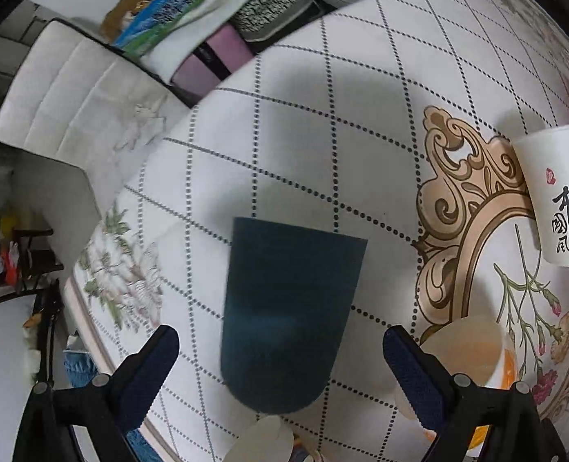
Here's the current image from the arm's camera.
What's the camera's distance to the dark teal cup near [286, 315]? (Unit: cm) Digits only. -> 11.2
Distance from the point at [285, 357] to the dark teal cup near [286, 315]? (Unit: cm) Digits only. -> 2.4
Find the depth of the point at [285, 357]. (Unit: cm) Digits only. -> 11.5
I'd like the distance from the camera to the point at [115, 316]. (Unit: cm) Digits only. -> 21.7
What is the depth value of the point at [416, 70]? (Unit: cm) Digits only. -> 14.7
